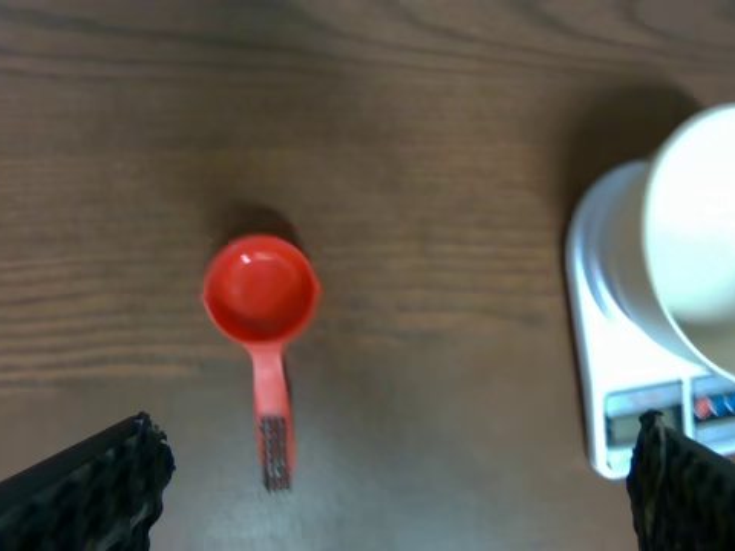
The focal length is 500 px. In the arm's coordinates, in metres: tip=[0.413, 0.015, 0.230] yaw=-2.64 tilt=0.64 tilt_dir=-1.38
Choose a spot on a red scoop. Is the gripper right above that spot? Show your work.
Red scoop: pixel (262, 291)
Spot straight below the gripper: (321, 380)
Offset right in the picture ≈ -0.040 m
Offset up in the picture ≈ 0.055 m
Picture right, in the arm's axes = (cos(yaw), sin(yaw)) = (cos(-2.64), sin(-2.64)) = (-0.877, -0.481)
Picture up, in the arm's axes = (-sin(yaw), cos(yaw)) = (0.481, -0.877)
Move = offset right · picture right + offset up · picture up = -0.040 · (-0.877, -0.481) + 0.055 · (0.481, -0.877) = (0.062, -0.029) m
New position = tip + move = (0.413, 0.015) + (0.062, -0.029) = (0.475, -0.014) m
Length of the move = √(0.062² + (-0.029)²) = 0.068 m
Lined up (within 0.02 m)? 0.068 ≥ 0.02, so no
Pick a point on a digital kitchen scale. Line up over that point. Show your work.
Digital kitchen scale: pixel (639, 380)
Spot straight below the gripper: (321, 380)
Offset right in the picture ≈ 0.220 m
Offset up in the picture ≈ -0.001 m
Picture right, in the arm's axes = (cos(yaw), sin(yaw)) = (cos(-2.64), sin(-2.64)) = (-0.877, -0.481)
Picture up, in the arm's axes = (-sin(yaw), cos(yaw)) = (0.481, -0.877)
Move = offset right · picture right + offset up · picture up = 0.220 · (-0.877, -0.481) + (-0.001) · (0.481, -0.877) = (-0.193, -0.105) m
New position = tip + move = (0.413, 0.015) + (-0.193, -0.105) = (0.220, -0.090) m
Length of the move = √((-0.193)² + (-0.105)²) = 0.220 m
Lined up before the move (within 0.02 m)? 0.220 ≥ 0.02, so no
